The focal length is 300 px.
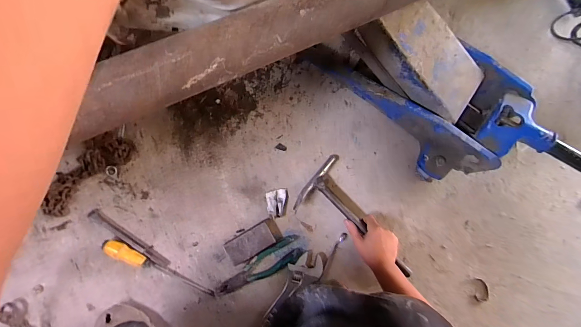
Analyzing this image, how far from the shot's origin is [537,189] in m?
0.736

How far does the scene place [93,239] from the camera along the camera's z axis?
2.143 feet

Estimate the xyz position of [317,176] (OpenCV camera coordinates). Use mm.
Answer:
(63, 31, 687)

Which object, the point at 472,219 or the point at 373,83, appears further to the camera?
the point at 472,219

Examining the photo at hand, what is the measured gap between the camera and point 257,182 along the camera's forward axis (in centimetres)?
69.6

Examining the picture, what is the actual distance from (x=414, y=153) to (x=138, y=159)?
0.652 metres

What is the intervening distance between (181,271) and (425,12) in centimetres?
73.1

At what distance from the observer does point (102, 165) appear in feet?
2.130

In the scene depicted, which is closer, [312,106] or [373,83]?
[373,83]

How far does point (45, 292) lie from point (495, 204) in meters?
1.041

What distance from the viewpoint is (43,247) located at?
0.637 m

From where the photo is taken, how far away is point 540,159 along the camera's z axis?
0.734 metres

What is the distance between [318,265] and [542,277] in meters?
0.563

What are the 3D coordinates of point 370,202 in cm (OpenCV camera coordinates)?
(19.4, 9.5, 72.0)

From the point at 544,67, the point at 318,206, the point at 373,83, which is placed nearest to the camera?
the point at 373,83

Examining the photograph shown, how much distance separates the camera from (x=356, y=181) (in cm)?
72.1

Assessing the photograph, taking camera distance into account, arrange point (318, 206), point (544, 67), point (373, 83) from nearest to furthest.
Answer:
point (373, 83)
point (318, 206)
point (544, 67)

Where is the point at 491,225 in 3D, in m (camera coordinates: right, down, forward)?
(0.487, 0.151, 0.715)

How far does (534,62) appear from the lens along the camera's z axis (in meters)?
0.788

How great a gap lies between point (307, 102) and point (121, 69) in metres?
0.495

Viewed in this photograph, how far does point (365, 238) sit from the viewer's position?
65.0 centimetres

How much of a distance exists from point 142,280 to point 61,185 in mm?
270

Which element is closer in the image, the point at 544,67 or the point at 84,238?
the point at 84,238
